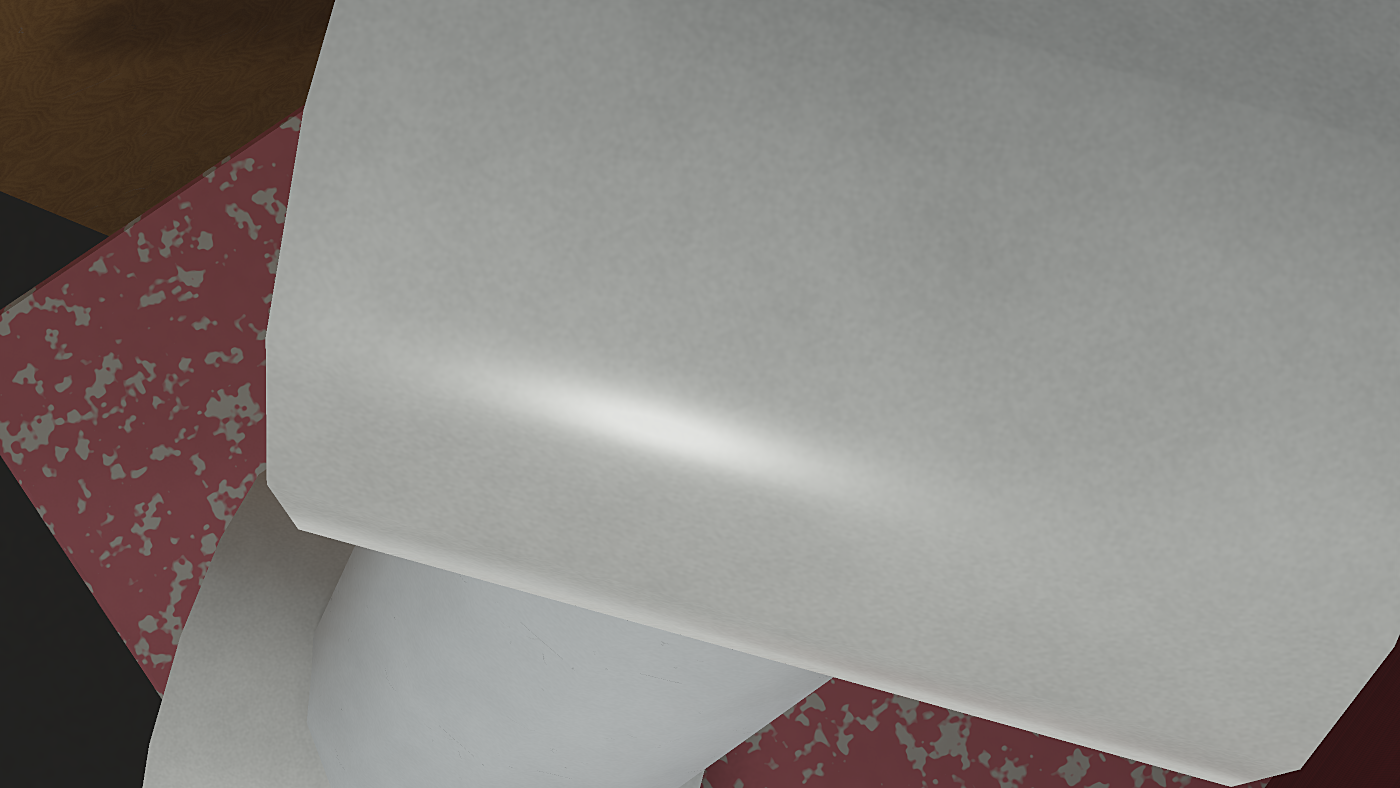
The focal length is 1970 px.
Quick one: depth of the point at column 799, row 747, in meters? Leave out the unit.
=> 0.620
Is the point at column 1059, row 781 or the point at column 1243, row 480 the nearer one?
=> point at column 1243, row 480
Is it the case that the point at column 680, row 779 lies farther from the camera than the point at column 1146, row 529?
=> yes
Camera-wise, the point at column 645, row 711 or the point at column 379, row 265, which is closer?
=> point at column 379, row 265
